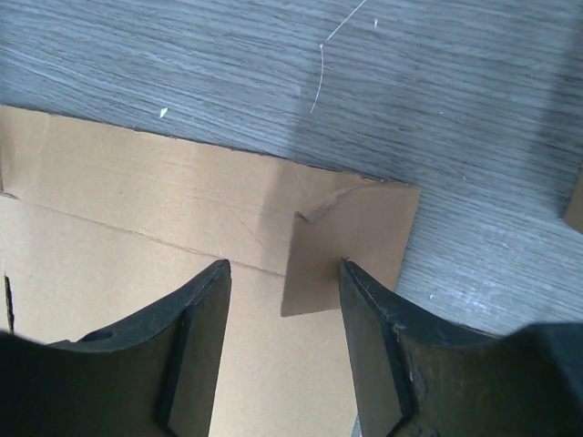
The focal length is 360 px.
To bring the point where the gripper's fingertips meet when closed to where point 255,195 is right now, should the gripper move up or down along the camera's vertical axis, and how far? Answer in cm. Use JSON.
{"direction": "up", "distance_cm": 3.2}

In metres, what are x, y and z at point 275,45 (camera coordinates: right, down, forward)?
(-0.005, -0.080, 0.159)

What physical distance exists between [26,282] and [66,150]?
10.9 cm

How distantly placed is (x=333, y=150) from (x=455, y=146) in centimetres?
5.1

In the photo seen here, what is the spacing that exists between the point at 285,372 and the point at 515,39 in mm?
189

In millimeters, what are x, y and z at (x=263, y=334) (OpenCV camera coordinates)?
(-13, 63, 200)

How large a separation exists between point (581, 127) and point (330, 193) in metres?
0.099

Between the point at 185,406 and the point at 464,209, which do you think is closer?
the point at 185,406

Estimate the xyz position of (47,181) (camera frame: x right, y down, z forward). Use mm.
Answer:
(-149, -26, 222)

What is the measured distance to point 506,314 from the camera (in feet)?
0.516

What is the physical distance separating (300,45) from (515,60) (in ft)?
0.280

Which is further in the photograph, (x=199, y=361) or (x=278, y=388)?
(x=278, y=388)

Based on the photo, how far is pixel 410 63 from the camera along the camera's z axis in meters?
0.145

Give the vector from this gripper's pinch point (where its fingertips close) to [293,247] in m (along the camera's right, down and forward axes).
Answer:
(0.005, -0.007, 0.004)

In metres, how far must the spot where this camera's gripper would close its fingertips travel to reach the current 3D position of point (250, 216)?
0.044

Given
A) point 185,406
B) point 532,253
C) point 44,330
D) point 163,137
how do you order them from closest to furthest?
point 185,406, point 532,253, point 163,137, point 44,330

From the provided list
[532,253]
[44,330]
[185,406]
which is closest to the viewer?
[185,406]

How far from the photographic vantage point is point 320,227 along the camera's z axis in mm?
153

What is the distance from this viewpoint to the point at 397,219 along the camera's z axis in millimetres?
158

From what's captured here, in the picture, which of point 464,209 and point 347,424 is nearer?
point 464,209

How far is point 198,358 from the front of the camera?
0.318 ft

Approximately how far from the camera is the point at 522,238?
148 millimetres

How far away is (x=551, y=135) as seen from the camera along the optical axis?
0.447 feet

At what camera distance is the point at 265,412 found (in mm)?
213

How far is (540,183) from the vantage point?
14.1 cm

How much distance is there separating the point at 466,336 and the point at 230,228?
0.452ft

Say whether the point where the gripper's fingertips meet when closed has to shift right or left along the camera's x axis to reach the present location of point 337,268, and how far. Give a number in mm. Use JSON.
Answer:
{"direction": "right", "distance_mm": 25}
